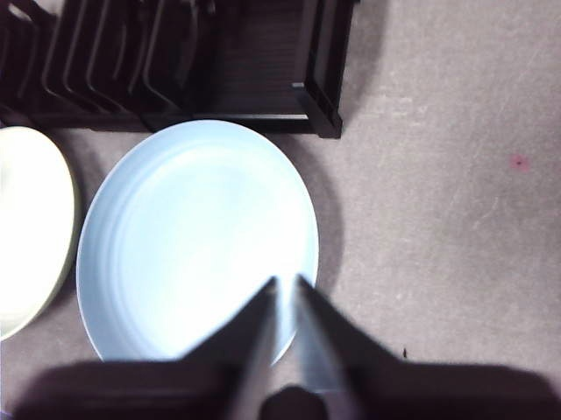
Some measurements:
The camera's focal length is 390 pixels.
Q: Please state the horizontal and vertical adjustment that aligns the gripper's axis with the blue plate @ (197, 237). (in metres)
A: 0.071m left and 0.063m down.
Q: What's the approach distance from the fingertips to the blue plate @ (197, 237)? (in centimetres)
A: 17.1cm.
